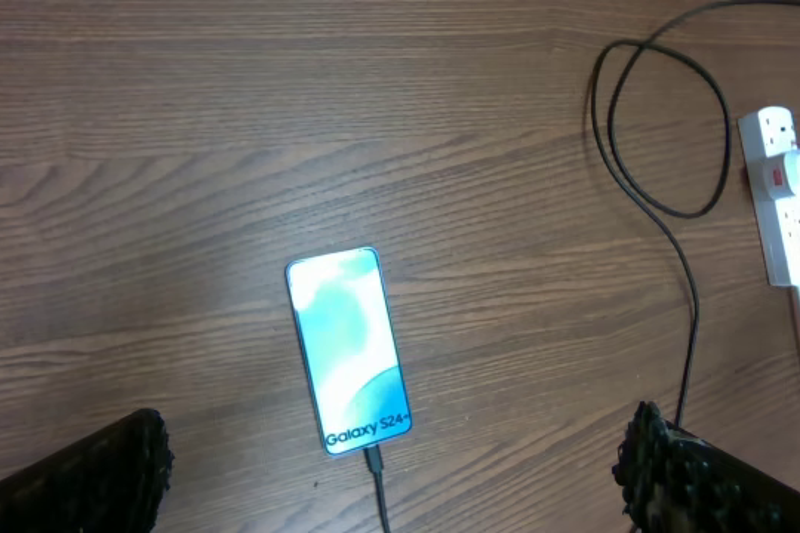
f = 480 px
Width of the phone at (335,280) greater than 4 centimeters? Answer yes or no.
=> Yes
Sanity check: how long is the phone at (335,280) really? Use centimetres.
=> 15.7 centimeters
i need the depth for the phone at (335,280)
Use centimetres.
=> 38.9 centimeters
